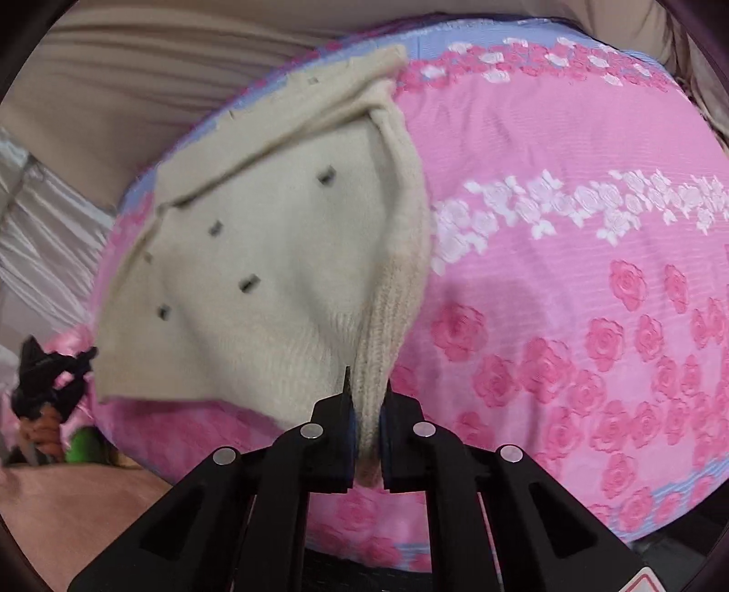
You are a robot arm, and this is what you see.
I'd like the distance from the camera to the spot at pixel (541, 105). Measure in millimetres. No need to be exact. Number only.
208
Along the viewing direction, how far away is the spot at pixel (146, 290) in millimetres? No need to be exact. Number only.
306
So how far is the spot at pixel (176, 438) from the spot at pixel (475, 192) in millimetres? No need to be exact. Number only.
412
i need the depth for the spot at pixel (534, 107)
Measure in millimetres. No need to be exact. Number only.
210
